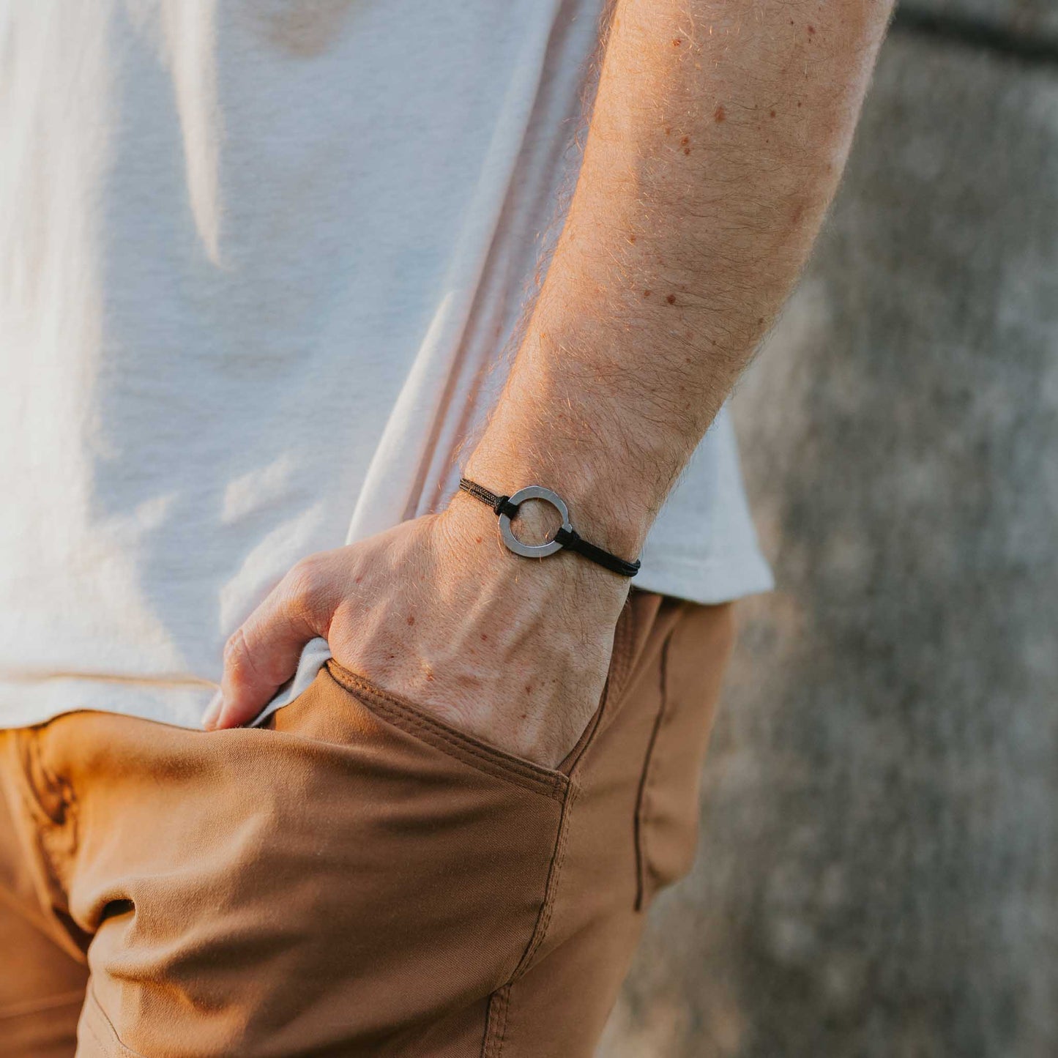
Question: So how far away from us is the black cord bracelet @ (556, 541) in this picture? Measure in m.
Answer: 0.432 m.

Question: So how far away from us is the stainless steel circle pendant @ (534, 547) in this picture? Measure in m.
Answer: 0.432 m.

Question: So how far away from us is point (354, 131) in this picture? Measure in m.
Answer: 0.478 m.

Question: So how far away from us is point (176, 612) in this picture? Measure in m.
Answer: 0.474 m.

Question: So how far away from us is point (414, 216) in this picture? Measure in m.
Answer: 0.479 m.

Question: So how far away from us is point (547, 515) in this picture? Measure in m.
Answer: 0.436 m.

